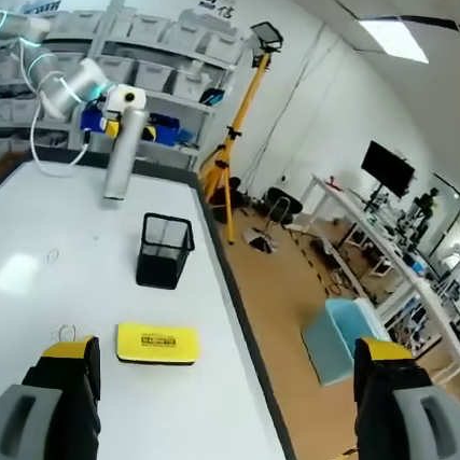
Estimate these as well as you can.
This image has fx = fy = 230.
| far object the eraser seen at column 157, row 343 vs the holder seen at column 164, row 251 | the holder |
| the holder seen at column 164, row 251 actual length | 119 mm |
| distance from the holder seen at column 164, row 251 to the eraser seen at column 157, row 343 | 128 mm |
